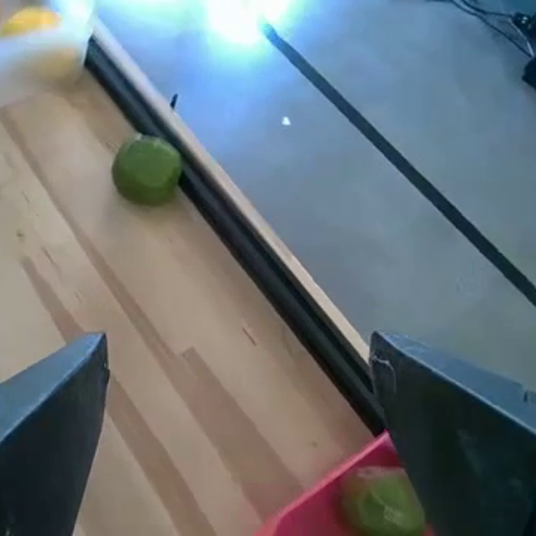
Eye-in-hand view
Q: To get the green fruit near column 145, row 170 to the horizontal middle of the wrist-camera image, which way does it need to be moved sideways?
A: Right
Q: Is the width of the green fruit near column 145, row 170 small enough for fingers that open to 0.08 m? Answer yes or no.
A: Yes
